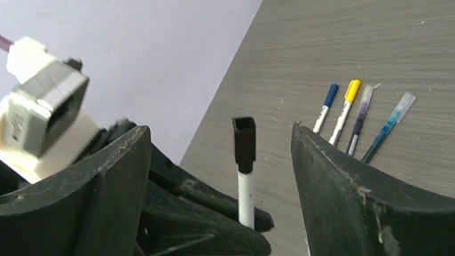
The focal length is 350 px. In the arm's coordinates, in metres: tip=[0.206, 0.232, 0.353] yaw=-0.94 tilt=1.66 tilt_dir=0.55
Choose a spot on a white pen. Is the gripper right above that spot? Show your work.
White pen: at (355, 84)
Where the gripper would land: below the picture
Offset right in the picture ≈ -0.027 m
Offset up in the picture ≈ 0.308 m
Picture right, in the arm's axes = (cos(yaw), sin(yaw)) = (cos(-0.94), sin(-0.94)) = (0.590, -0.808)
Picture up, in the arm's axes = (-sin(yaw), cos(yaw)) = (0.808, 0.590)
Move = offset right * picture right + offset up * picture up = -0.027 * (0.590, -0.808) + 0.308 * (0.808, 0.590) = (0.233, 0.204) m
Target = tip + move = (0.206, 0.232) + (0.233, 0.204) = (0.439, 0.436) m
Distance to move = sqrt(0.233^2 + 0.204^2) = 0.310 m
Lined up (within 0.02 m)? 0.310 >= 0.02, so no
